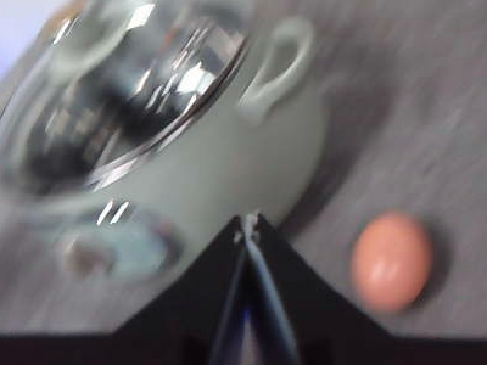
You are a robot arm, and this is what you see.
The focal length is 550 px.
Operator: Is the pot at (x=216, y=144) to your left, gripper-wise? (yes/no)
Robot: yes
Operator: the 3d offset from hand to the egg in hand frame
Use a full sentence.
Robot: The fingertips will meet the egg after a gripper-frame move of 84 mm to the right, 114 mm down and 149 mm forward.
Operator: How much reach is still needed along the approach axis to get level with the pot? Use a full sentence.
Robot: In the gripper's forward direction, the gap from the tips to the pot measures 193 mm.
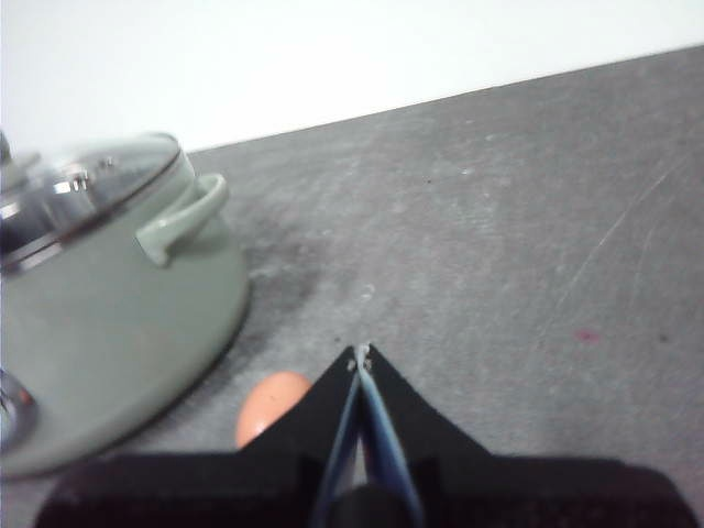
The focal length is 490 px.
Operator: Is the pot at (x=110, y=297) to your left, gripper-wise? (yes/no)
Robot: yes
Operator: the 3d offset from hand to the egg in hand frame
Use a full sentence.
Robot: The fingertips will meet the egg after a gripper-frame move of 46 mm to the left, 92 mm down and 102 mm forward.
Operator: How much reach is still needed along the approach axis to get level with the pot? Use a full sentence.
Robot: In the gripper's forward direction, the gap from the tips to the pot measures 137 mm.
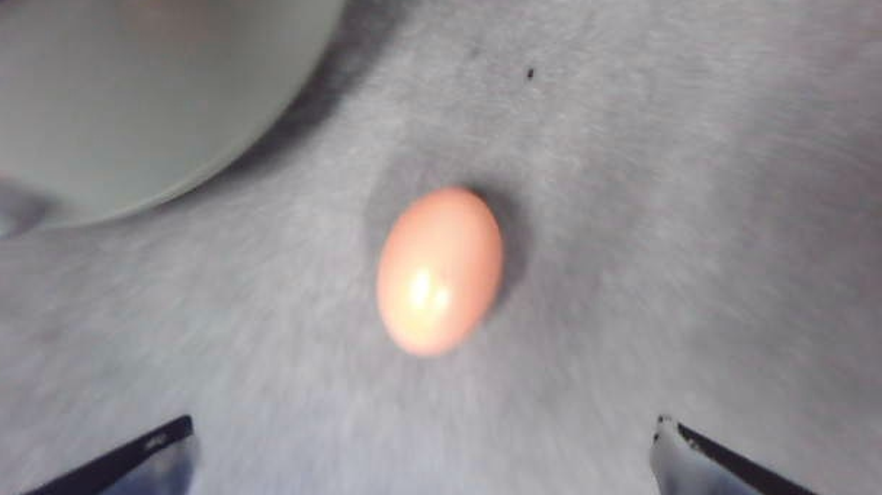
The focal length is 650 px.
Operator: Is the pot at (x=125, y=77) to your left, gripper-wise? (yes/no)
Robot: yes
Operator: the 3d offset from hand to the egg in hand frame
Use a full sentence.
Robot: The fingertips will meet the egg after a gripper-frame move of 5 mm to the right, 4 mm up and 96 mm forward.
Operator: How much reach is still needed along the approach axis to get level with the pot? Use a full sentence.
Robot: In the gripper's forward direction, the gap from the tips to the pot measures 79 mm.
